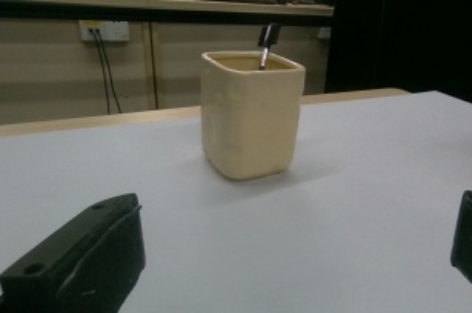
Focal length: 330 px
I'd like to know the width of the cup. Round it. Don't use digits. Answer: Nine centimetres.
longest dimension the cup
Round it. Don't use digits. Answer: Thirteen centimetres.
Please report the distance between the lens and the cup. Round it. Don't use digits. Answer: Twenty-nine centimetres.
